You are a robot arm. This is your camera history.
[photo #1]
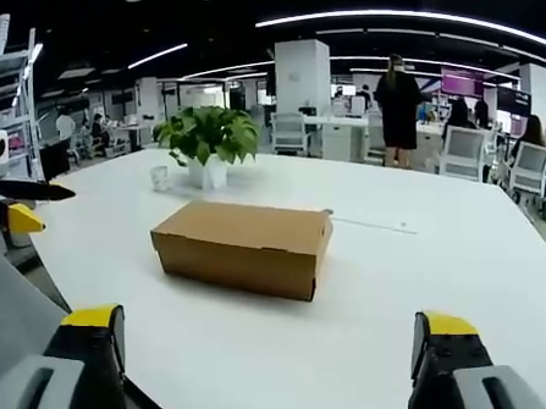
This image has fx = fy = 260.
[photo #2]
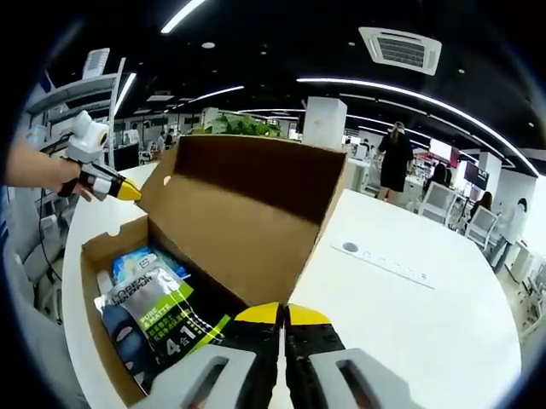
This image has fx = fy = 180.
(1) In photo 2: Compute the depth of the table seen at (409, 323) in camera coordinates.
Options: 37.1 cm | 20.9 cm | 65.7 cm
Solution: 20.9 cm
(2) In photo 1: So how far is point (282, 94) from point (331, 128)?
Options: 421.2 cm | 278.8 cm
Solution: 278.8 cm
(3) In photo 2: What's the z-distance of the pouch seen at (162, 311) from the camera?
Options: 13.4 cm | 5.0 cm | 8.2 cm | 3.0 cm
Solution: 13.4 cm
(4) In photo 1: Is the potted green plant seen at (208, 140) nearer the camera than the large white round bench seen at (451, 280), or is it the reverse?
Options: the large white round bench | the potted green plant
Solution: the large white round bench
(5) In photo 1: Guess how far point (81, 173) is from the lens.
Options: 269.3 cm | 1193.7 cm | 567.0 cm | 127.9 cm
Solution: 127.9 cm
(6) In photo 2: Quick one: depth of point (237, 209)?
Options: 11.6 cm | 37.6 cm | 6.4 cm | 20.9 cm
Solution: 20.9 cm
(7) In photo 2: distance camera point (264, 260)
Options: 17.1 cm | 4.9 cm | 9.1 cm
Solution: 17.1 cm
